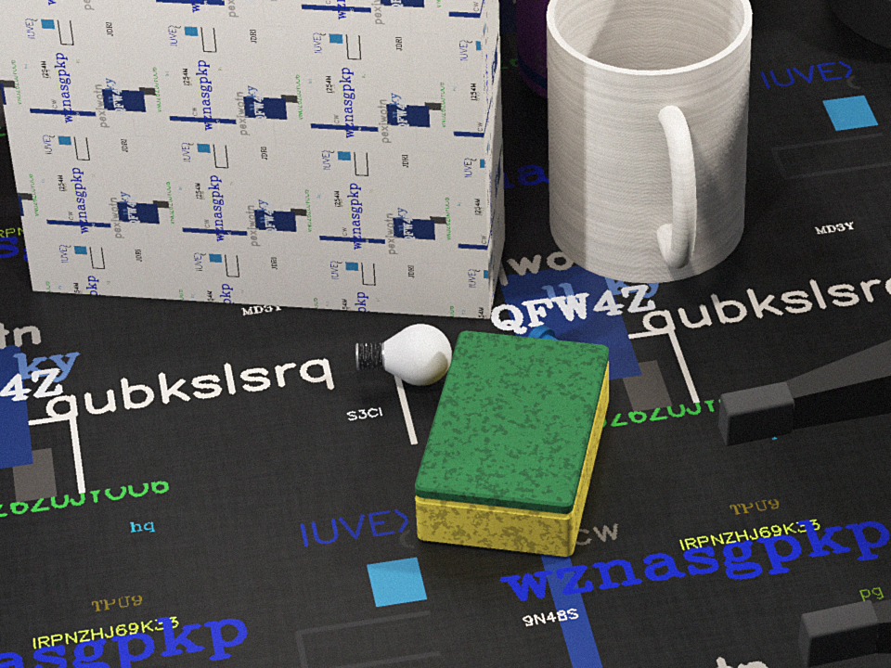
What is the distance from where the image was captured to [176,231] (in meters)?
1.321

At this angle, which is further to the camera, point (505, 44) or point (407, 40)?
point (505, 44)

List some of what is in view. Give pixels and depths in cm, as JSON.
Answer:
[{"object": "sponge", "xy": [513, 443], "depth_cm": 122.5}, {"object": "mug", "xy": [648, 134], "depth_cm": 129.2}]

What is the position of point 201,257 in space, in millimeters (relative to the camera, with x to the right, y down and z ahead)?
(-106, -33, 1329)

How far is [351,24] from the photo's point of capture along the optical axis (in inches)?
48.69

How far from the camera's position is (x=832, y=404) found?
1072 mm

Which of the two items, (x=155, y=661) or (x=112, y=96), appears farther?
(x=112, y=96)

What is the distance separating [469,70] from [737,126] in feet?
0.451

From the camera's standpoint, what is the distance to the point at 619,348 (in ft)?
4.309

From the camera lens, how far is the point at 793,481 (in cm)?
124.8

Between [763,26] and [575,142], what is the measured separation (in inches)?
8.40

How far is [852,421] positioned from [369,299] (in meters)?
0.217

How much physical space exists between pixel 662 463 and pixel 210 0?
0.867ft

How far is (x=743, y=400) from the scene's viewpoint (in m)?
1.063

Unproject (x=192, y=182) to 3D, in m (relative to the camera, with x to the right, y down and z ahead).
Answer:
(-0.108, -0.065, 1.302)

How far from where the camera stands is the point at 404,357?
1284mm

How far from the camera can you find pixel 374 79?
1253 millimetres
